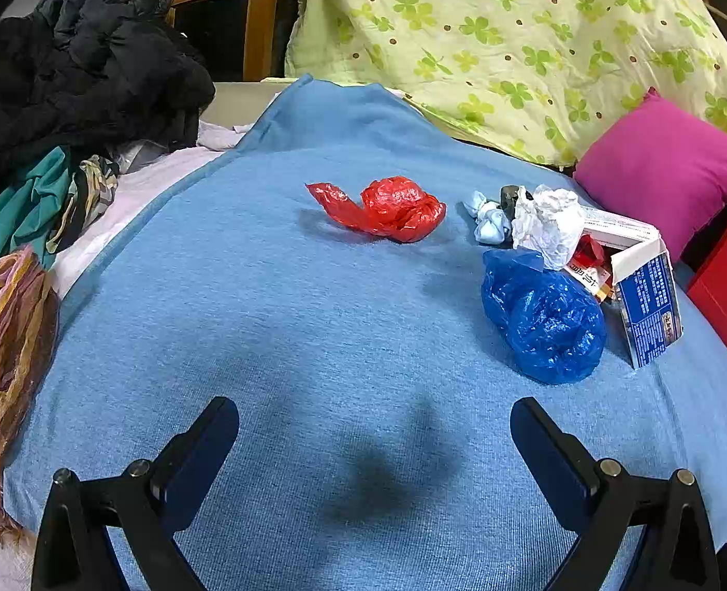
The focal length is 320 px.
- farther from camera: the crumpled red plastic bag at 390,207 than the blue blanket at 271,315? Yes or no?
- Yes.
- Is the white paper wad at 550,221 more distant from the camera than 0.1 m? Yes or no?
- Yes.
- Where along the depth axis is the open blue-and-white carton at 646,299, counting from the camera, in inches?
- 6.6 in.
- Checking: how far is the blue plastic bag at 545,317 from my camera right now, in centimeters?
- 16.8 cm.
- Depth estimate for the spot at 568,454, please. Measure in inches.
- 2.6 in.
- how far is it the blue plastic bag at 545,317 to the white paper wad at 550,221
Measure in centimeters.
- 5.9 cm.
